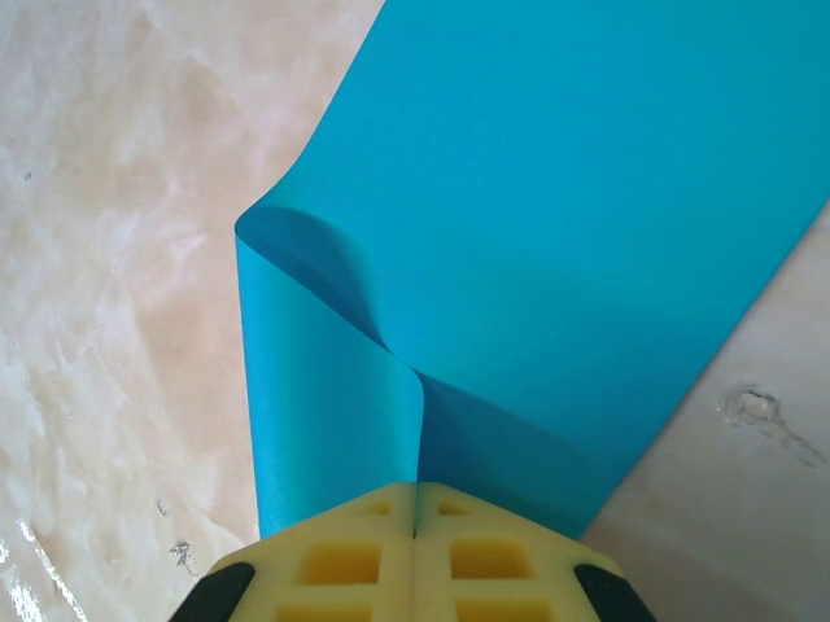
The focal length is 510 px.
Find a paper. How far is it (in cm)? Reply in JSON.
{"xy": [584, 195], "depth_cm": 8.6}
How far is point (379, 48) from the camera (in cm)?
11.2
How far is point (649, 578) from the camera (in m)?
0.08
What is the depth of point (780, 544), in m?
0.07
